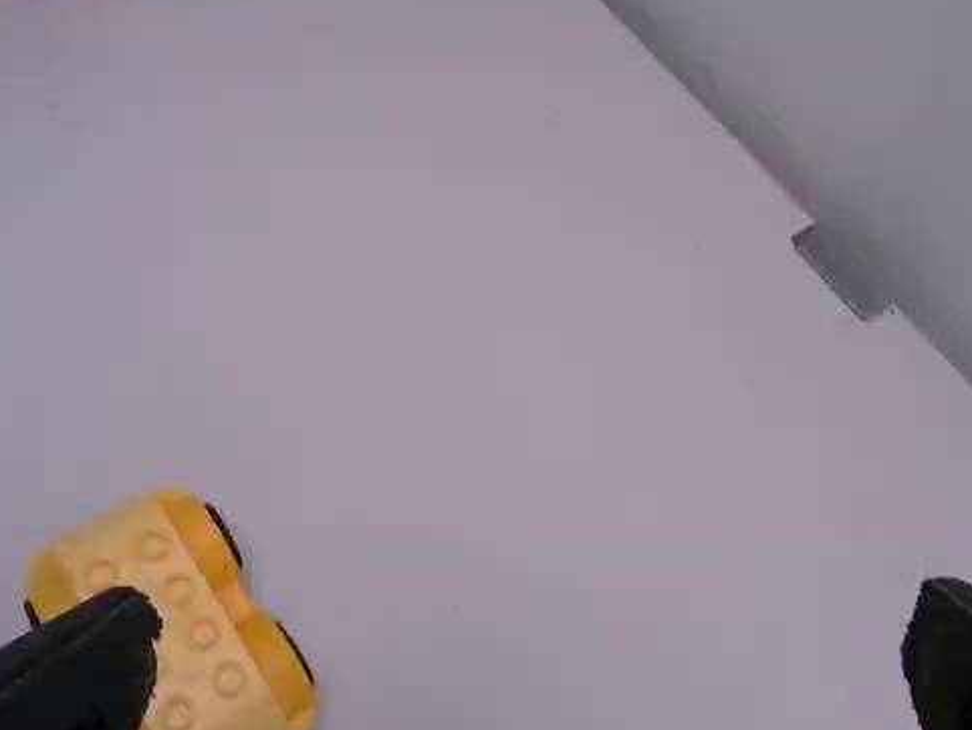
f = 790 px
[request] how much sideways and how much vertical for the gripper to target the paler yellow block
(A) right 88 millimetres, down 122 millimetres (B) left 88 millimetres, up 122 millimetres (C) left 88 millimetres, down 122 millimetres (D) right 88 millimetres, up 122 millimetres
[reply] (C)
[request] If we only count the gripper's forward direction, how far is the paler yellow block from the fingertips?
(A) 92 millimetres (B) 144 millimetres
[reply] (A)
